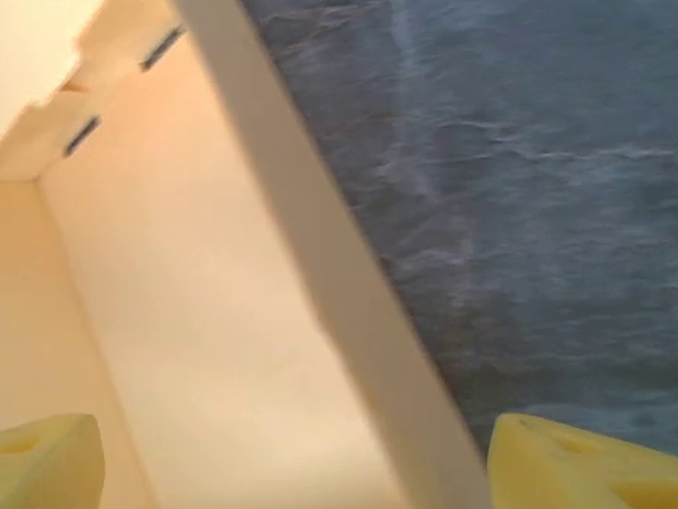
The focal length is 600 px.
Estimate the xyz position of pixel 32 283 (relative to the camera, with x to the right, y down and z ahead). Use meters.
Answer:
(-0.094, 0.009, 0.176)

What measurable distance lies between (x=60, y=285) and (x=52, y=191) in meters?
0.032

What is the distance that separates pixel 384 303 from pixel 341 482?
1.86 inches

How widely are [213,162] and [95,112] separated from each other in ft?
0.154

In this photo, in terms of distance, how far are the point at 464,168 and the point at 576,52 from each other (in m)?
0.030

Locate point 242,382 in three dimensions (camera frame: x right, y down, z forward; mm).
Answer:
(-26, 33, 157)

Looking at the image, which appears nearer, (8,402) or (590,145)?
(590,145)

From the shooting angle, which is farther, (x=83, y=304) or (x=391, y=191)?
(x=83, y=304)

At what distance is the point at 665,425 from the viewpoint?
11.0 centimetres

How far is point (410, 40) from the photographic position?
129 millimetres

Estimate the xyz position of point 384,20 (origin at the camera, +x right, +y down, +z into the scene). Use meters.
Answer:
(0.010, -0.052, 0.131)

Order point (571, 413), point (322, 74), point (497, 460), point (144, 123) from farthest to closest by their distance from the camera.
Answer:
point (144, 123), point (322, 74), point (571, 413), point (497, 460)

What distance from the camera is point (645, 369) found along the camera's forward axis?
111 millimetres

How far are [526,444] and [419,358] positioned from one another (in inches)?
1.71

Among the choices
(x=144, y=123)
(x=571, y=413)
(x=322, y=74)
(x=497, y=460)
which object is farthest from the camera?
(x=144, y=123)

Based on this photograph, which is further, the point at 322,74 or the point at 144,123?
the point at 144,123

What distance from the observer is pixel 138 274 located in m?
0.173

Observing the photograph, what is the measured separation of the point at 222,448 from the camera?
16.2 cm

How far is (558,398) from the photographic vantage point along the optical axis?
0.119m

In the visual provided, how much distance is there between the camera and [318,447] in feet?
0.481

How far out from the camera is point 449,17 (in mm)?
124

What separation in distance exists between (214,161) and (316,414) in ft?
0.229

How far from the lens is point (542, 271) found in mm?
119
